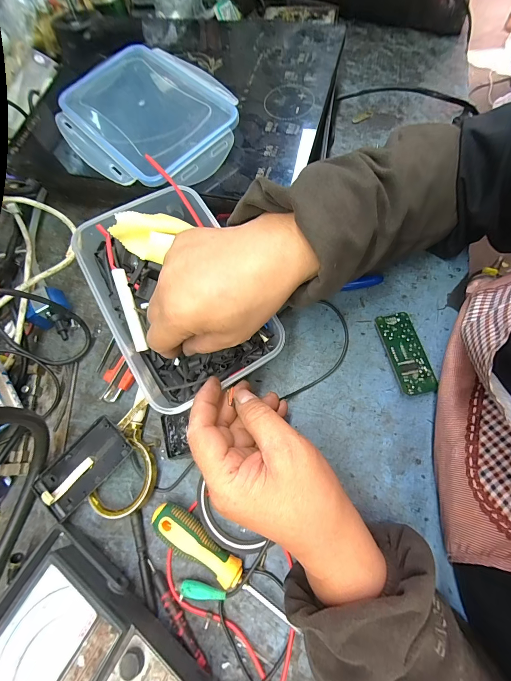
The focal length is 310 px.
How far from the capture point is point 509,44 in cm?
170.4

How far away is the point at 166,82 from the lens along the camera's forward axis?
347 mm

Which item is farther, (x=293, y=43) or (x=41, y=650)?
(x=293, y=43)

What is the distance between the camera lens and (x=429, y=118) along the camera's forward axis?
0.424 meters

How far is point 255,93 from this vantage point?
0.365 m

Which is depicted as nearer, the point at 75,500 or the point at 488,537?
the point at 488,537

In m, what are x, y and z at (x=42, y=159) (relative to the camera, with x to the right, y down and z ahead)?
(-0.245, -0.209, 0.352)

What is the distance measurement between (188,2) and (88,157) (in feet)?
1.151

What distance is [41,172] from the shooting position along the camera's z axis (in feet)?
1.186

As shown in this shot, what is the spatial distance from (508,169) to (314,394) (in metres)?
0.245

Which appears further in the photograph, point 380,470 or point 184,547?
point 380,470

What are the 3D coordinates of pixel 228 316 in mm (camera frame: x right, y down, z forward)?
(-19, -17, 218)

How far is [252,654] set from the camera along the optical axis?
9.75 inches

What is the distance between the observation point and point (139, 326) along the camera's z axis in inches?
11.06

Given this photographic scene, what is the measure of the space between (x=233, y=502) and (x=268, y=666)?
0.171 metres

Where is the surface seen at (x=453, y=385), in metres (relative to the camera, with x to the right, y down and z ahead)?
(0.168, 0.038, 0.259)

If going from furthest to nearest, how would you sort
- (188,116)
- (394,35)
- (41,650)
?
(394,35)
(188,116)
(41,650)

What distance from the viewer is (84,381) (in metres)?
0.342

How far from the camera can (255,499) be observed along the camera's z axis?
190 mm

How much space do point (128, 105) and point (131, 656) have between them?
0.506m

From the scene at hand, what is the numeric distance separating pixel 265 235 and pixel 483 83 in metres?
2.165

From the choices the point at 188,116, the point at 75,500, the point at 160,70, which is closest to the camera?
the point at 75,500

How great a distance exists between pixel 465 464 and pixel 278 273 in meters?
0.194
